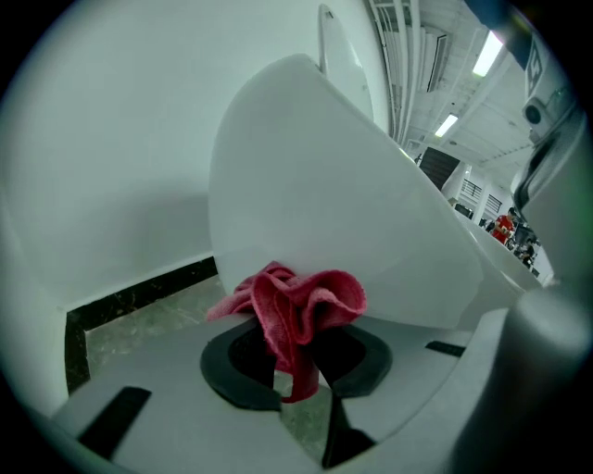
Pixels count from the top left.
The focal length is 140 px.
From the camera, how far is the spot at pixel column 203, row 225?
Around 15.7 inches.
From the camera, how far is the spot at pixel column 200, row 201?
Around 14.3 inches.
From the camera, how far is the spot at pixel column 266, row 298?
Around 3.3 inches.
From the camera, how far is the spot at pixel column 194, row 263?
Around 15.9 inches.
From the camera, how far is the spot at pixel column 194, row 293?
Around 15.7 inches.
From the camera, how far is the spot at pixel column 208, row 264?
Around 17.8 inches.
